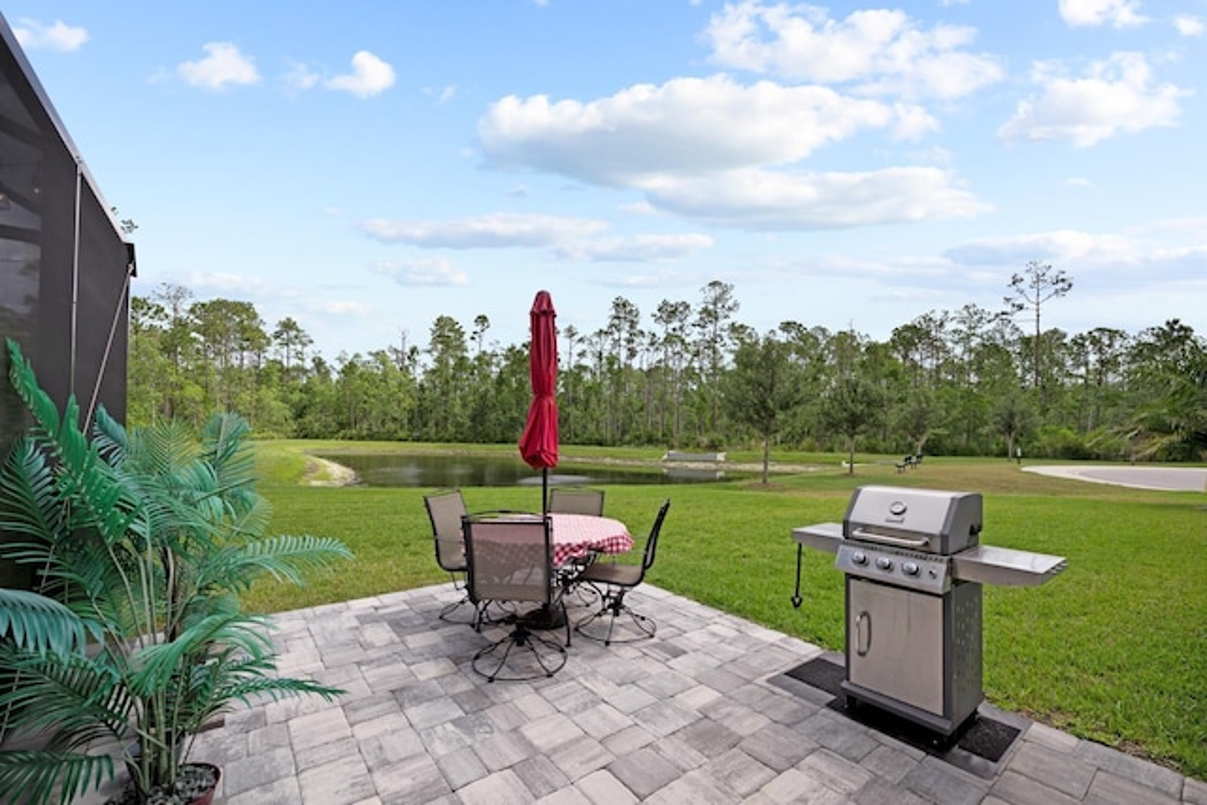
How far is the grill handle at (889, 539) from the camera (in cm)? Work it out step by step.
Edges: (851, 534), (928, 543)
Actual size ≈ 38.0 cm
Size in pixels = √((928 - 851)² + (543 - 534)²) = 78 px
Focal length ≈ 560 px
Depth = focal length · actual size / size in pixels = 560 · 38.0 / 78 = 272.8 cm
